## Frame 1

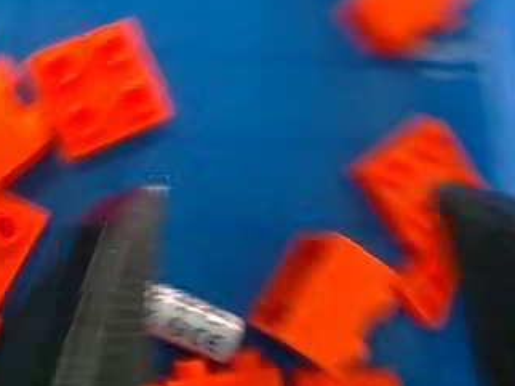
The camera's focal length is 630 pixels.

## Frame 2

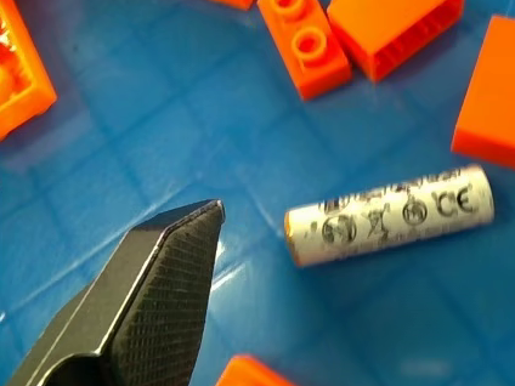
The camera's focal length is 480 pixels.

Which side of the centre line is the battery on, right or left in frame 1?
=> Left
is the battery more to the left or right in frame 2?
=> Right
